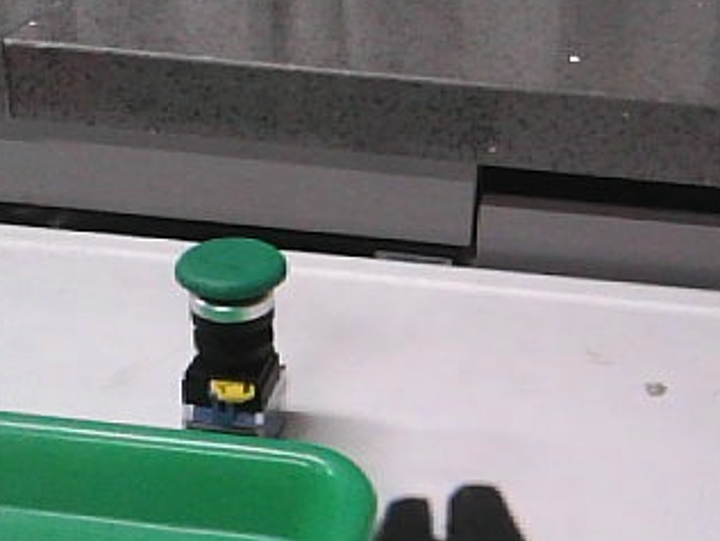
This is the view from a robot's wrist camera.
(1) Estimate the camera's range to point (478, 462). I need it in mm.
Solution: around 417mm
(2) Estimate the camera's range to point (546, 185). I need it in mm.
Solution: around 538mm
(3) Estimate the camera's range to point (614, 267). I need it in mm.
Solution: around 546mm
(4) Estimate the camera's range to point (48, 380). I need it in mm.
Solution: around 462mm
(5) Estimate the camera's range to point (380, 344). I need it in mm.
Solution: around 488mm
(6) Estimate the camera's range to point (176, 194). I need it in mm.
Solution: around 569mm
